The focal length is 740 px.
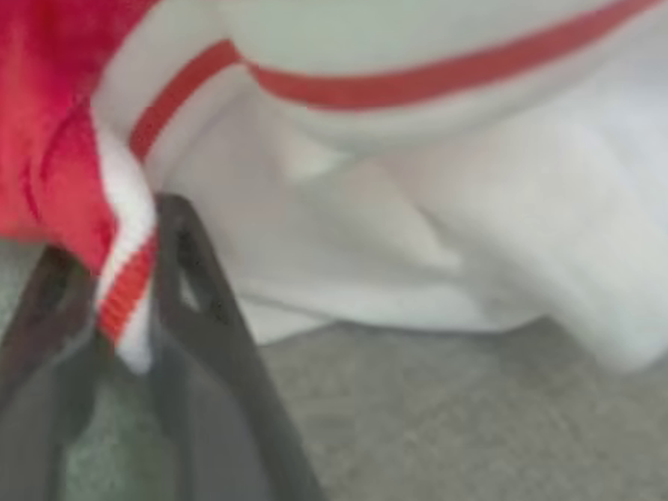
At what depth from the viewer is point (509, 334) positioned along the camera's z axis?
0.377 ft

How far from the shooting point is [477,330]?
112mm

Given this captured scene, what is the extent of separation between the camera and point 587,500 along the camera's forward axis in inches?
4.21

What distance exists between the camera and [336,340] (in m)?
0.104

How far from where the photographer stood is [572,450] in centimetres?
11.0
